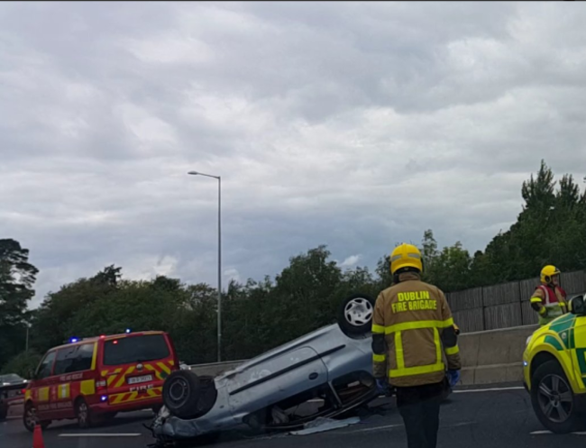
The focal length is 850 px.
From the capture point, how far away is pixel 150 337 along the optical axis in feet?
53.4

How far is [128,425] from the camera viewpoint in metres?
15.7

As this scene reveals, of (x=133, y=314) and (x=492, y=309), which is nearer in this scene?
(x=492, y=309)

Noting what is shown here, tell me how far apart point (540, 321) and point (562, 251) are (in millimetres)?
16797

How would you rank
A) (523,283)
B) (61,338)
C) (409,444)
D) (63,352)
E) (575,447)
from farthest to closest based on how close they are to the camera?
(61,338)
(523,283)
(63,352)
(575,447)
(409,444)

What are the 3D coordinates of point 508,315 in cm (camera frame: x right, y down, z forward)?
(579, 248, 2291)

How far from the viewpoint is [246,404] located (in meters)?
10.2

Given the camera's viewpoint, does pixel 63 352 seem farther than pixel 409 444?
Yes

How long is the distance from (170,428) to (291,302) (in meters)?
21.0

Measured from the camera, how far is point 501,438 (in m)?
8.55

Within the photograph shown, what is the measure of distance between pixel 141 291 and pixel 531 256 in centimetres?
2114

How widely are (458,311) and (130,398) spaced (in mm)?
11911

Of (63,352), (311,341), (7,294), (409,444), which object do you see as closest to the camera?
(409,444)

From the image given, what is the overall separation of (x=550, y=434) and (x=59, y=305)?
111ft

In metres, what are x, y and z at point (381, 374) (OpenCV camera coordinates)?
(0.63, 1.08, 6.08)

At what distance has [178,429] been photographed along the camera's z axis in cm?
1036

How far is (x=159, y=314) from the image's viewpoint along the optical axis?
37.4 m

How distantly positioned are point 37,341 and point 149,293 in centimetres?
1203

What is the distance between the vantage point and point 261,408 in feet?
33.7

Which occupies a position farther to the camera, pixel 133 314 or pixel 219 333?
pixel 133 314

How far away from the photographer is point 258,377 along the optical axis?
10.3 metres

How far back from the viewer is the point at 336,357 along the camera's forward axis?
32.8ft

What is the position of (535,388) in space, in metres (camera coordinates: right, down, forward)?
(2.41, 1.64, 8.45)
